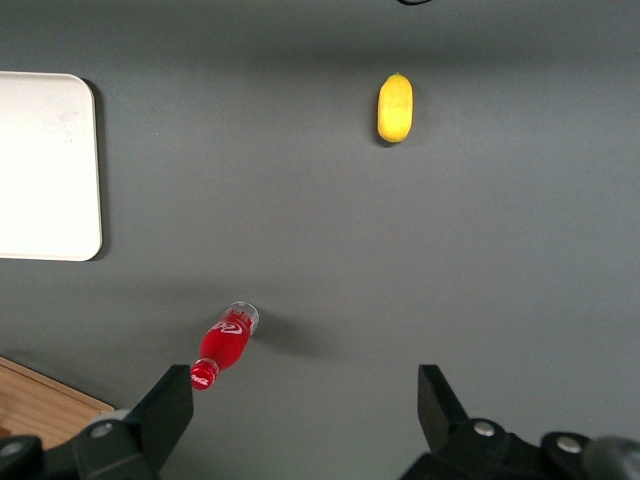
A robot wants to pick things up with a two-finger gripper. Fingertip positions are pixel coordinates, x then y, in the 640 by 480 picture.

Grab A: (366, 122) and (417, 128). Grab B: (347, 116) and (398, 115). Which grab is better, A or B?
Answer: A

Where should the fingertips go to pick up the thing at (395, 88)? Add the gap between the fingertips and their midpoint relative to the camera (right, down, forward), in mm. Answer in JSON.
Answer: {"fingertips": [[370, 108], [415, 110]], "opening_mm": 63, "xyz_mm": [95, -181, 532]}

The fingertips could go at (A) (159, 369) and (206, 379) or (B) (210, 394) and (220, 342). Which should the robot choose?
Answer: B

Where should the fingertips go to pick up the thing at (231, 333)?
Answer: [[187, 356], [235, 366]]

